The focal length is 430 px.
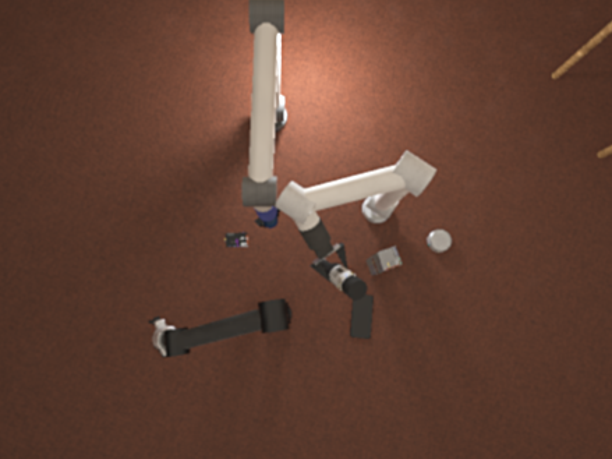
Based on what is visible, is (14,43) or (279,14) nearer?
(279,14)

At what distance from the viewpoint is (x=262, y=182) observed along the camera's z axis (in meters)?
1.260

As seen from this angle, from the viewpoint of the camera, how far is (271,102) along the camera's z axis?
124.4 centimetres

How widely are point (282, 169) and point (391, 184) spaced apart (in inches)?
26.55

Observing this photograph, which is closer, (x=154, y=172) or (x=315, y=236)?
(x=315, y=236)

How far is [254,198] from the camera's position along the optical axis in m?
1.257

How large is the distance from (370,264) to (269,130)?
64.1cm

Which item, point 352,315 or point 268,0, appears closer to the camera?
point 268,0

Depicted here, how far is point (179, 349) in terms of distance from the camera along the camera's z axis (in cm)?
115.1

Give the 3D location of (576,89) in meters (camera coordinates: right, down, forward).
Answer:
(1.135, -0.585, 1.821)

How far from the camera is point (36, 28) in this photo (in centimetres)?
175.2

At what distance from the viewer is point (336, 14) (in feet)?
6.015

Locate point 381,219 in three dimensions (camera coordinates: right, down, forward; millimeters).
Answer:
(287, -37, 1635)

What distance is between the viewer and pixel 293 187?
1.130 m

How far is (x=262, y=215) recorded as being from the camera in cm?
137.9

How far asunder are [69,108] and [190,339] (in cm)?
115.9

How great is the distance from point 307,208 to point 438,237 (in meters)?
0.724
